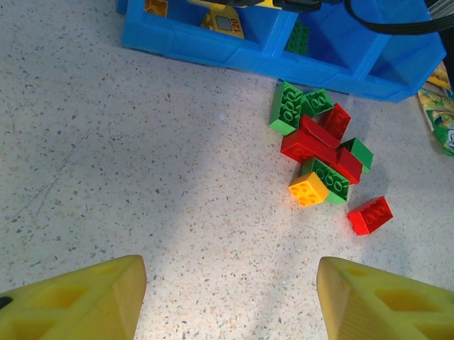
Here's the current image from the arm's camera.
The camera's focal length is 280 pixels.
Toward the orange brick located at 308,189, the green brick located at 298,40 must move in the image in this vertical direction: down.
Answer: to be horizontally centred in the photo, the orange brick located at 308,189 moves left.
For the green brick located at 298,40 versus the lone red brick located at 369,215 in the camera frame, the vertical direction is up.
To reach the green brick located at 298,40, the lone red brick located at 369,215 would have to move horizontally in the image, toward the left.
